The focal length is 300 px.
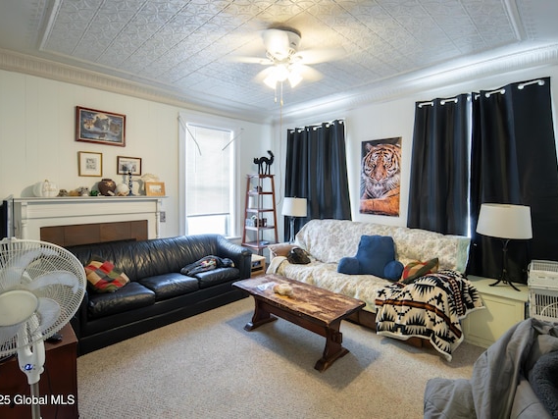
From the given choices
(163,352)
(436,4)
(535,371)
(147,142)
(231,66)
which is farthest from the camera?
(147,142)

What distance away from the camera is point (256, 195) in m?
5.27

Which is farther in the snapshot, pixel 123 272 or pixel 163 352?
pixel 123 272

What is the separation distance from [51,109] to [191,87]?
60.8 inches

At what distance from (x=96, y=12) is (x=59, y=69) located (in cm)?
142

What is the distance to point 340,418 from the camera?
1845 mm

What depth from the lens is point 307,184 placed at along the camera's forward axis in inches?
192

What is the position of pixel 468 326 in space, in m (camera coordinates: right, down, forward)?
(1.78, 1.10, 2.74)

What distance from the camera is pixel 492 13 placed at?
2.12 meters

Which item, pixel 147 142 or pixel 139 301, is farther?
pixel 147 142

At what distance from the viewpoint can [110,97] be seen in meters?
3.69

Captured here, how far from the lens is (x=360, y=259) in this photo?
3515 millimetres

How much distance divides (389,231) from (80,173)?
12.3ft

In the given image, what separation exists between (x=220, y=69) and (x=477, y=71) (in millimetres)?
2725

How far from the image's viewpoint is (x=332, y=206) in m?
4.54

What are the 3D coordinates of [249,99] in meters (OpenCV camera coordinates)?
(-0.43, -1.61, 4.38)

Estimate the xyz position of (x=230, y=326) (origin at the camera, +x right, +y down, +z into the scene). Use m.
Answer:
(-0.49, 1.21, 3.10)

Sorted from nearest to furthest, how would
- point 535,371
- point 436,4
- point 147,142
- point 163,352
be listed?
point 535,371, point 436,4, point 163,352, point 147,142

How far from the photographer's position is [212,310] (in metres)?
3.50

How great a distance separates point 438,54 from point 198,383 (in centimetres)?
353

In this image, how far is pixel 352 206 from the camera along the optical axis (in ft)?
14.2

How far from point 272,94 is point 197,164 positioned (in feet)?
5.01

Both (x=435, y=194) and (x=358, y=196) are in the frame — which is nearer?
(x=435, y=194)
